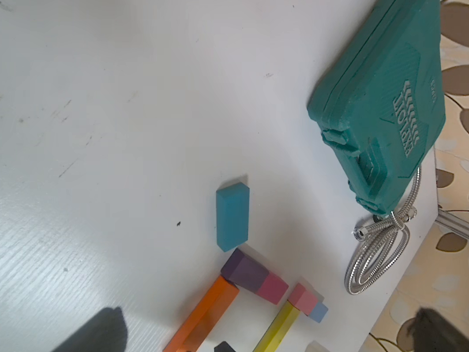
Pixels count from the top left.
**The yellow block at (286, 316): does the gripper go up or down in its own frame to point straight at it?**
Down

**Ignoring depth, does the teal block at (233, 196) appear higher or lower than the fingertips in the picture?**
Higher

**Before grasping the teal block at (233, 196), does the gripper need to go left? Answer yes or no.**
Yes

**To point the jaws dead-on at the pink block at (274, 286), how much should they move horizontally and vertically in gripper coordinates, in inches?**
Right 0.3 in and down 8.4 in

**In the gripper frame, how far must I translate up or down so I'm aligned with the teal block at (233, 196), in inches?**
Down 2.6 in

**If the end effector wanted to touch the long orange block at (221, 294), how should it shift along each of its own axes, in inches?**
Left 2.0 in, down 6.8 in and forward 6.0 in

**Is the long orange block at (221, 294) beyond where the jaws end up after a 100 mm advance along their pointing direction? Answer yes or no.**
Yes

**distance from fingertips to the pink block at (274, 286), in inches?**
11.5 in

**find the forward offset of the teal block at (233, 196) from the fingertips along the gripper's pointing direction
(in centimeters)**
16.6 cm

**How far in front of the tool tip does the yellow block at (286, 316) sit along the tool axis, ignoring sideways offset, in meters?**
0.217 m

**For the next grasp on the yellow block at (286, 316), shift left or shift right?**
Right

